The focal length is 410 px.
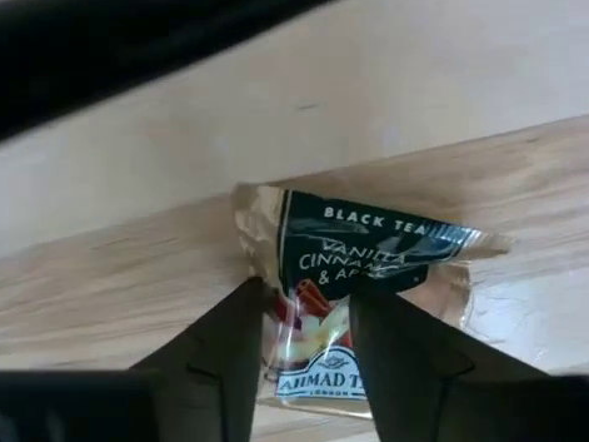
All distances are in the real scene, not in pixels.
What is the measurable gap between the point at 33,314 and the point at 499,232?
10.9cm

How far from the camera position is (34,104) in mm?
72

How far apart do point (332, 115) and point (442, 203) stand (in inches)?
1.19

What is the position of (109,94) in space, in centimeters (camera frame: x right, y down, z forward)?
(-3.4, -2.3, 7.2)

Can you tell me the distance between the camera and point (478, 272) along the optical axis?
0.316 ft

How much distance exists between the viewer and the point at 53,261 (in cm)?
8.5

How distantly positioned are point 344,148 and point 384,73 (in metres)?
0.015

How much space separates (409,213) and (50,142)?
7.2 centimetres

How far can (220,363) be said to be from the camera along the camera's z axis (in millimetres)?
61

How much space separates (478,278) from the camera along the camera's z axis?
97 millimetres

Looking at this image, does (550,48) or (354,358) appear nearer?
(550,48)

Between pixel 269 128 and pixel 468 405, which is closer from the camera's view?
pixel 468 405

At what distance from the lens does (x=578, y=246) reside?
9.7cm

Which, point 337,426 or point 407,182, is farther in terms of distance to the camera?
point 337,426

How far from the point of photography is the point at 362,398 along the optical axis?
10.8 cm

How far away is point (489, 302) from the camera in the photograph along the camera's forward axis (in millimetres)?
102

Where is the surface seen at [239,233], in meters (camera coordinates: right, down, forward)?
(-0.012, 0.003, 0.085)

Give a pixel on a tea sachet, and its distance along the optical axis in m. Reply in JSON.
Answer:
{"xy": [370, 252], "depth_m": 0.088}
